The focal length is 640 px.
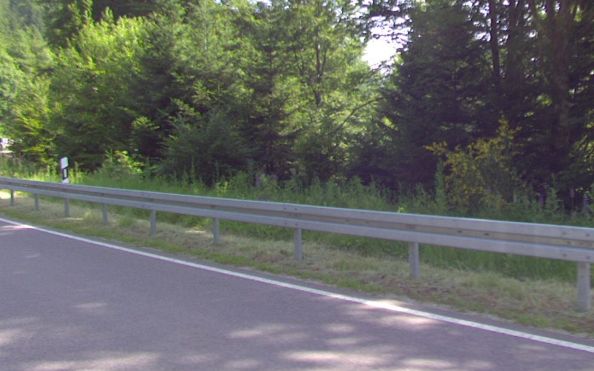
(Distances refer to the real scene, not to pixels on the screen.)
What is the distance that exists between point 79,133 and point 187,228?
19538 millimetres

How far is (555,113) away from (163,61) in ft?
51.8

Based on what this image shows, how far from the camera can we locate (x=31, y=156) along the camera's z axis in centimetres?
3592

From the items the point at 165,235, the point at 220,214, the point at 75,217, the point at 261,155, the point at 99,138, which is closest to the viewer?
the point at 220,214

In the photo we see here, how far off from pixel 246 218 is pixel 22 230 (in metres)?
6.31

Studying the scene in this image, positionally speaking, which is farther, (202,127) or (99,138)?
(99,138)

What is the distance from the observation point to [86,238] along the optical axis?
1213 cm

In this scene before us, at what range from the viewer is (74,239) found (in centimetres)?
1205

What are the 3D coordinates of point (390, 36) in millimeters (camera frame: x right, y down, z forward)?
(2049, -3162, 13656)

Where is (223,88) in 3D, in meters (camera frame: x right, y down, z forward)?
(-2.84, -3.72, 25.52)

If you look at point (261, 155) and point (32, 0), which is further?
point (32, 0)

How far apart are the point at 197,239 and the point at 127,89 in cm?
2180

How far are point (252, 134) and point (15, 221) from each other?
9.87 metres

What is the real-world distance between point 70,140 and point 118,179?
11653mm

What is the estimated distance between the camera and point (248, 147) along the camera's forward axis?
22067mm

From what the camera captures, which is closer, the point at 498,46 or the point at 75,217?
the point at 75,217

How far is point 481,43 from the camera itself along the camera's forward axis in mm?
19672

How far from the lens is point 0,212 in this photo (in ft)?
56.6

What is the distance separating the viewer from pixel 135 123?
26.1 m

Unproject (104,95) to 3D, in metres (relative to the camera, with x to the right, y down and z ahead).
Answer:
(-8.14, -3.79, 28.29)

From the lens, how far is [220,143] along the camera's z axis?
65.8 feet

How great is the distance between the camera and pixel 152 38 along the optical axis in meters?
26.0

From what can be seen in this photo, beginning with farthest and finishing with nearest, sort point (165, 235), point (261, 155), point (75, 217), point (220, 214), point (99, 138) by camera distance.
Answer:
1. point (99, 138)
2. point (261, 155)
3. point (75, 217)
4. point (165, 235)
5. point (220, 214)
